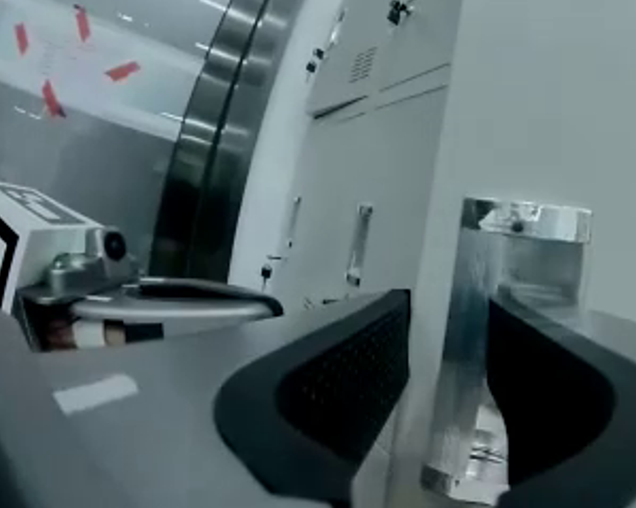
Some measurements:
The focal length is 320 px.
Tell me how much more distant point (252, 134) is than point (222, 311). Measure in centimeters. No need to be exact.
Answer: about 56 centimeters
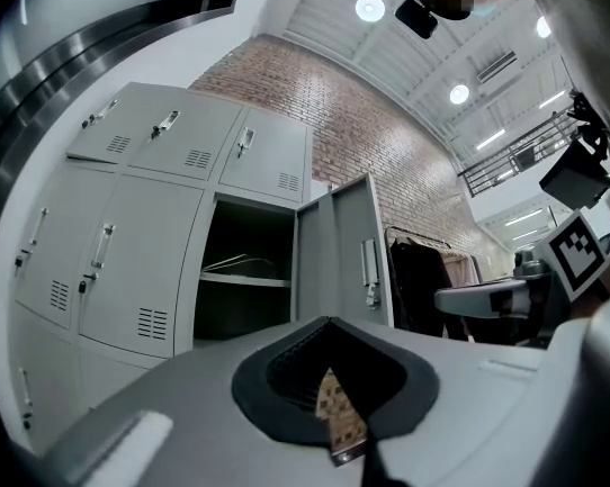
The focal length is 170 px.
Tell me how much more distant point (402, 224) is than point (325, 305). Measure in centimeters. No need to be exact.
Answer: about 107 centimeters
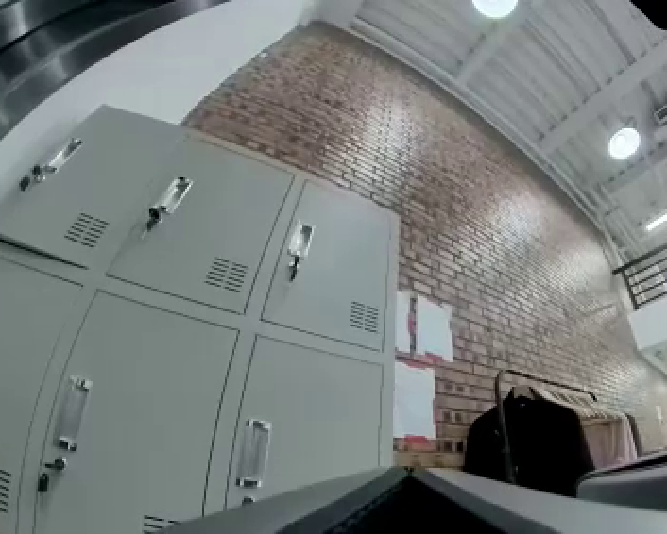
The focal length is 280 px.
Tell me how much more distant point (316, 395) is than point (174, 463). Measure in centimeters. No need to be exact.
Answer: about 14 centimeters
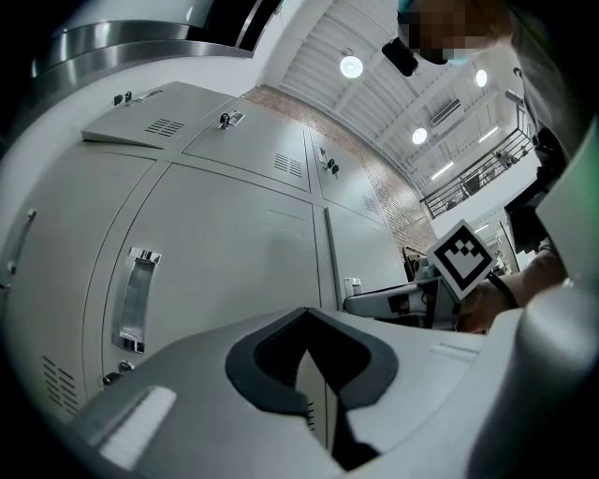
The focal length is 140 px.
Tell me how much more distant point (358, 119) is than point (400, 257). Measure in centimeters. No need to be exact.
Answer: about 281 centimeters
